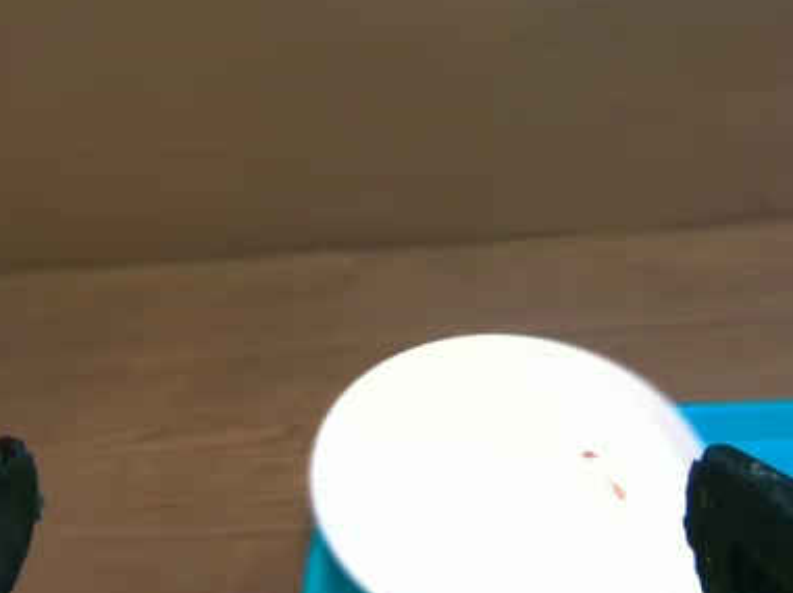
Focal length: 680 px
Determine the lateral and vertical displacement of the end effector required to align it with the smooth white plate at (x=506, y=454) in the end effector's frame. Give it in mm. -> 76mm right and 191mm down
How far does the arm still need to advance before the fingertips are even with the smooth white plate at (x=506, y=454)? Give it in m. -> About 0.200m
